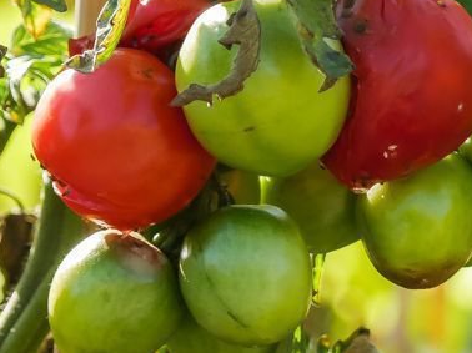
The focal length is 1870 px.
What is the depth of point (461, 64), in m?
0.675
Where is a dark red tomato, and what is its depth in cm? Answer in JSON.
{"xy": [406, 80], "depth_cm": 67.0}
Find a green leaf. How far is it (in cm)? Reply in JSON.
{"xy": [311, 10], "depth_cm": 63.9}
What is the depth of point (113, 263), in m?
0.693
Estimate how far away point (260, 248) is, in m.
0.676
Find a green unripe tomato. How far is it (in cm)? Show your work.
Position in the image: (265, 97)
Edges: (204, 13), (310, 162)
Span in the image = √((310 - 204)² + (162 - 13)²) = 183 px
Real span ≈ 6.4 cm
Depth = focal length × real span / span in the image = 1870 × 6.4 / 183 = 65.4 cm
